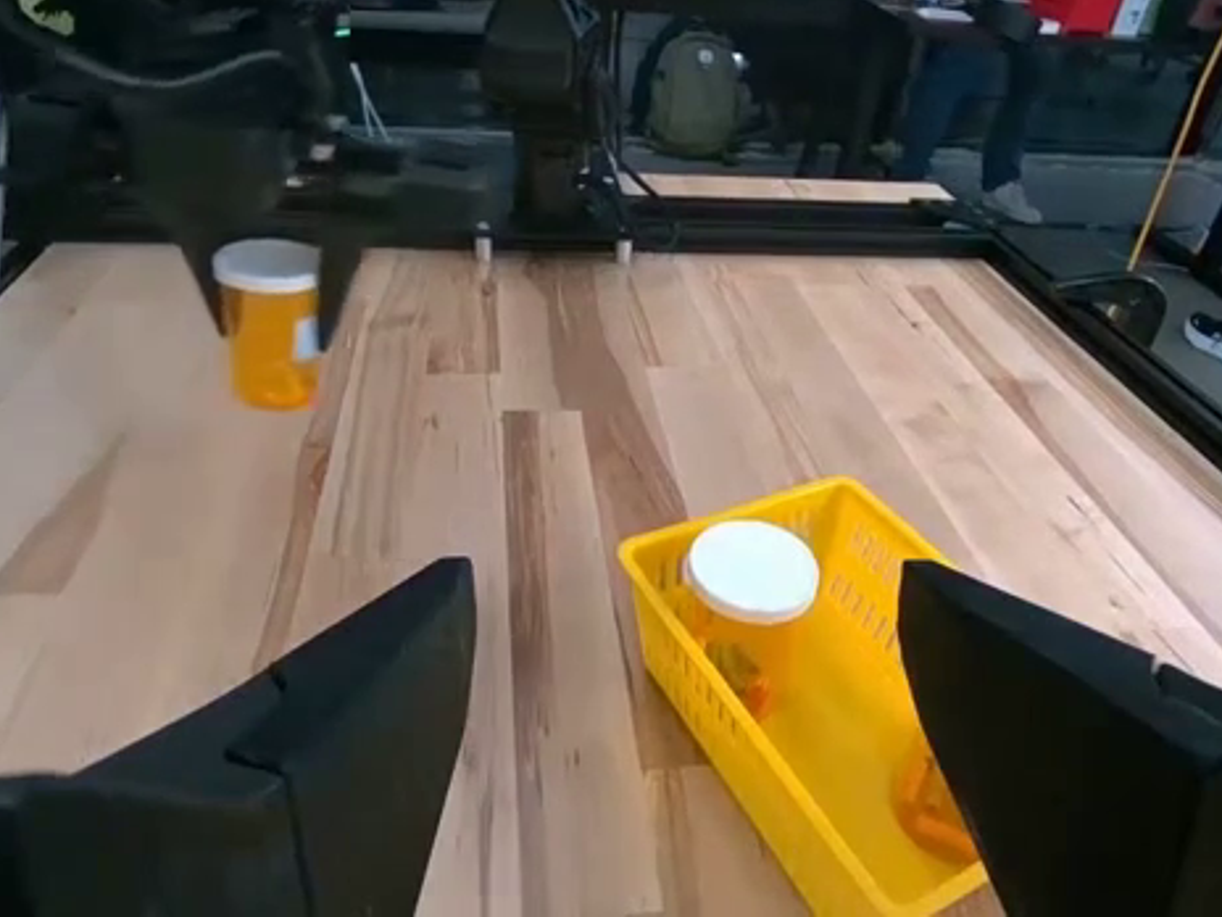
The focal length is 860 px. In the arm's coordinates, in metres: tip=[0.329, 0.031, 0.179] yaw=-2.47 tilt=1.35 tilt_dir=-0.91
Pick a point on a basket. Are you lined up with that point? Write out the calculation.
Basket: pixel (857, 878)
Going straight down, the gripper lands: below the picture
Offset right in the picture ≈ 0.057 m
Offset up in the picture ≈ 0.043 m
Picture right, in the arm's axes = (cos(yaw), sin(yaw)) = (cos(-2.47), sin(-2.47)) = (-0.783, -0.622)
Picture up, in the arm's axes = (-sin(yaw), cos(yaw)) = (0.622, -0.783)
Move = offset right · picture right + offset up · picture up = 0.057 · (-0.783, -0.622) + 0.043 · (0.622, -0.783) = (-0.018, -0.069) m
New position = tip + move = (0.329, 0.031) + (-0.018, -0.069) = (0.311, -0.038) m
Length of the move = √((-0.018)² + (-0.069)²) = 0.071 m
Lined up (within 0.02 m)? 0.071 ≥ 0.02, so no
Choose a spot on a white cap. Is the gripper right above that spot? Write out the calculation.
White cap: pixel (751, 570)
Going straight down, the gripper lands: below the picture
Offset right in the picture ≈ 0.039 m
Offset up in the picture ≈ 0.139 m
Picture right, in the arm's axes = (cos(yaw), sin(yaw)) = (cos(-2.47), sin(-2.47)) = (-0.783, -0.622)
Picture up, in the arm's axes = (-sin(yaw), cos(yaw)) = (0.622, -0.783)
Move = offset right · picture right + offset up · picture up = 0.039 · (-0.783, -0.622) + 0.139 · (0.622, -0.783) = (0.056, -0.133) m
New position = tip + move = (0.329, 0.031) + (0.056, -0.133) = (0.385, -0.102) m
Length of the move = √(0.056² + (-0.133)²) = 0.144 m
Lined up (within 0.02 m)? 0.144 ≥ 0.02, so no
